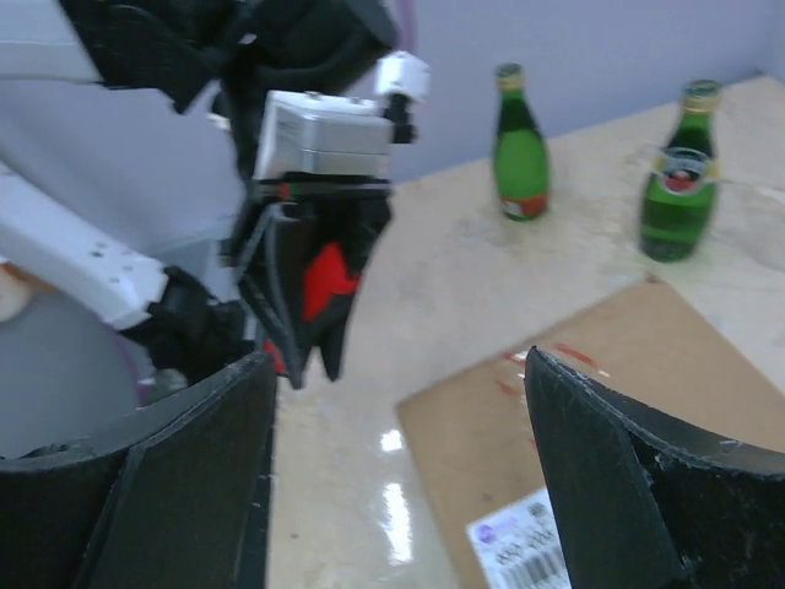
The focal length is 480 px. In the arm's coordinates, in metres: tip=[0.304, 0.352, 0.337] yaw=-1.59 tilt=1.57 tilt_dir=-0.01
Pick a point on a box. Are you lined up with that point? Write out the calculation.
Box: pixel (642, 342)
Going straight down, the gripper lands at: (467, 495)
Offset right in the picture ≈ 0.106 m
Offset up in the picture ≈ 0.074 m
Picture right, in the arm's axes = (cos(yaw), sin(yaw)) = (cos(-1.59), sin(-1.59)) = (-0.019, -1.000)
Picture up, in the arm's axes = (-sin(yaw), cos(yaw)) = (1.000, -0.019)
Move = offset right * picture right + offset up * picture up = 0.106 * (-0.019, -1.000) + 0.074 * (1.000, -0.019) = (0.072, -0.107) m
Goal = tip + move = (0.304, 0.352) + (0.072, -0.107) = (0.376, 0.245) m
Distance to move = sqrt(0.072^2 + (-0.107)^2) = 0.129 m
Lined up (within 0.02 m)? 0.129 >= 0.02, so no
